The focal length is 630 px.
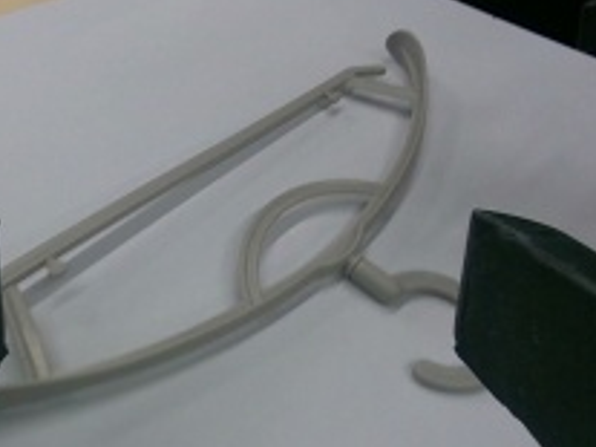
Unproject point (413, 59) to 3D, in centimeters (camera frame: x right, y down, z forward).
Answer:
(8.3, -12.3, 48.5)

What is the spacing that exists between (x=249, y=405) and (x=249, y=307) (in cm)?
4.7

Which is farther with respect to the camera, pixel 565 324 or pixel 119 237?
pixel 119 237

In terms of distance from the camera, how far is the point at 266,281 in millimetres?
320

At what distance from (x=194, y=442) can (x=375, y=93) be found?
29.4 cm

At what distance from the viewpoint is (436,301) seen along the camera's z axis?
13.08 inches

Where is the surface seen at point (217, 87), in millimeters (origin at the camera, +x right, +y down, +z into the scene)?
(-57, -95, 434)

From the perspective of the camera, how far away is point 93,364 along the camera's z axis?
0.862 ft

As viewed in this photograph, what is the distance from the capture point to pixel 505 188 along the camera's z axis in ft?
1.35

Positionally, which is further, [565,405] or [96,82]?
[96,82]

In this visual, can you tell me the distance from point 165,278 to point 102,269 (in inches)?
1.25

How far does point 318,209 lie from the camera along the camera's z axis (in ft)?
1.20

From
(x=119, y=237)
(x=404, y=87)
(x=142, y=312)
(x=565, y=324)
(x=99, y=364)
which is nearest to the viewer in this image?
(x=565, y=324)

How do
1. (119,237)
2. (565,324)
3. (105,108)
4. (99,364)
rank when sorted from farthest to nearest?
(105,108), (119,237), (99,364), (565,324)

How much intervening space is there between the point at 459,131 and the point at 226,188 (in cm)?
17.8

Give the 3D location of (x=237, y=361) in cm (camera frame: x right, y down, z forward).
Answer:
(-2.8, 6.2, 28.2)

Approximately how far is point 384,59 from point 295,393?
31.2 centimetres

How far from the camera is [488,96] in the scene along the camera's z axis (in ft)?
1.60

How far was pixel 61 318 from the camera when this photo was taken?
0.903 feet

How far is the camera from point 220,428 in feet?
0.84

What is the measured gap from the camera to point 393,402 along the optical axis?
0.28 meters

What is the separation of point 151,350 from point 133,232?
77mm
